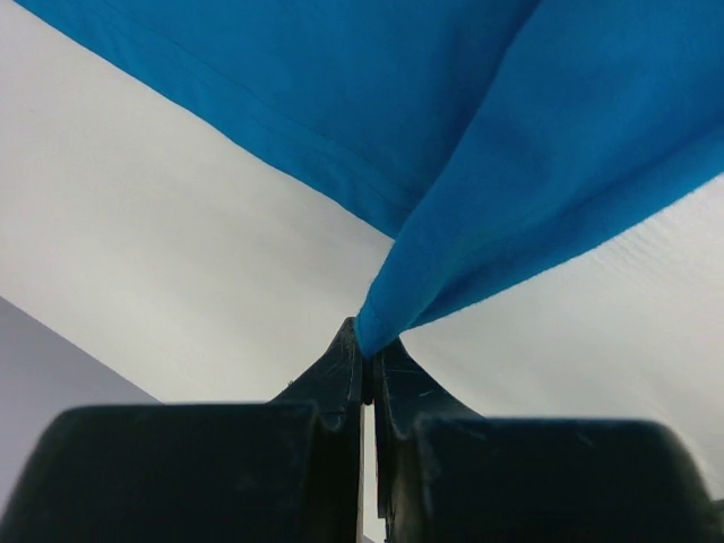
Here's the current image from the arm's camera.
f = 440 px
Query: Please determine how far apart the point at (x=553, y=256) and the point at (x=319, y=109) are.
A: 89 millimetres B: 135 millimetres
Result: A: 89 millimetres
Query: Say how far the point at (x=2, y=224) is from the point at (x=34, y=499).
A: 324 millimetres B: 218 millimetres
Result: A: 324 millimetres
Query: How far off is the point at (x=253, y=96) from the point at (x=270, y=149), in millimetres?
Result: 19 millimetres
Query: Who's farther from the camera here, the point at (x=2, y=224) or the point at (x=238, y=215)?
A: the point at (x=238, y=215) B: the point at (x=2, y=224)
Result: B: the point at (x=2, y=224)
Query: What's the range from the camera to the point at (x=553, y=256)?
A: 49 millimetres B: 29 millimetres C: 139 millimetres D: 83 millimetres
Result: C: 139 millimetres
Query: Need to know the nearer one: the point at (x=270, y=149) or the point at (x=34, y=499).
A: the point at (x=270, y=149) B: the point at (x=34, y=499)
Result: B: the point at (x=34, y=499)
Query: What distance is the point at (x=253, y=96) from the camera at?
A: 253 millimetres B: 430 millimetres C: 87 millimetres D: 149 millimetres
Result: D: 149 millimetres
